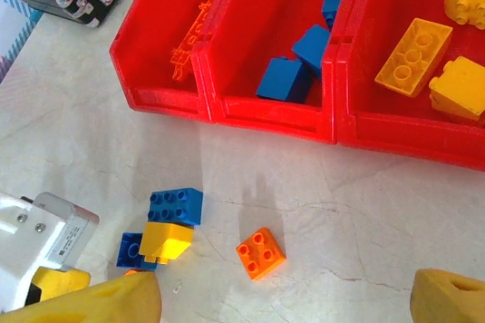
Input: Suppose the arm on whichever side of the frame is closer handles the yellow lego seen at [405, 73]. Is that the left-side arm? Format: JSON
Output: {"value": "no"}
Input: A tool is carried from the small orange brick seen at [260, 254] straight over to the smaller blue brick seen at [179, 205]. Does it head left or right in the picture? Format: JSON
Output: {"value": "left"}
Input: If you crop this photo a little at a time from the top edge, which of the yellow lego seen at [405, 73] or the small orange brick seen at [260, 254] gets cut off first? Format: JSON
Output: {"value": "the yellow lego"}
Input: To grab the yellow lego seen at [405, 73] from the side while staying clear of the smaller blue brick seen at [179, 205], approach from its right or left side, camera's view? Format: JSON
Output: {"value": "right"}
